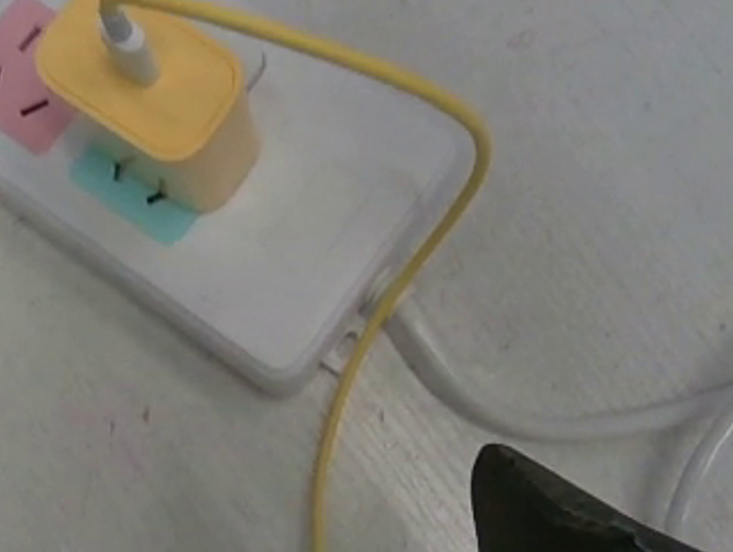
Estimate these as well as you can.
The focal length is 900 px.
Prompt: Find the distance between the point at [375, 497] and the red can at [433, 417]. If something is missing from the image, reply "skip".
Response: skip

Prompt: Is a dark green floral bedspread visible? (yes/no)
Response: No.

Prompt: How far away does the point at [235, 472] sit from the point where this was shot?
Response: 24cm.

